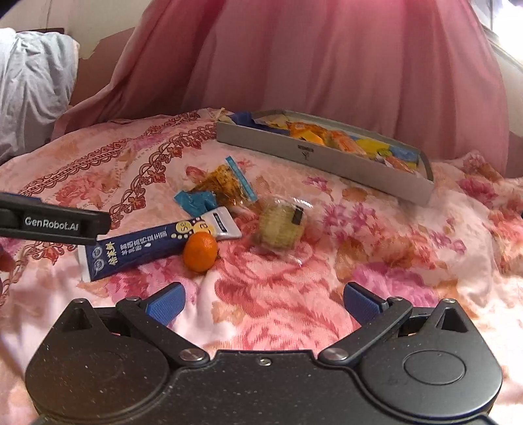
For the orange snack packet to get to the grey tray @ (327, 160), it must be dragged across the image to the right.
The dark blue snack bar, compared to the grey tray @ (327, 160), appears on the left side in the image.
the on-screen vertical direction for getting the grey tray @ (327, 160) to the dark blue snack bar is down
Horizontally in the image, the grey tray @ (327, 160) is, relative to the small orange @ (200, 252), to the right.
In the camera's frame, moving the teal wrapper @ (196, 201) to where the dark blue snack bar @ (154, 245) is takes 2 cm left, 5 cm down and 7 cm back.
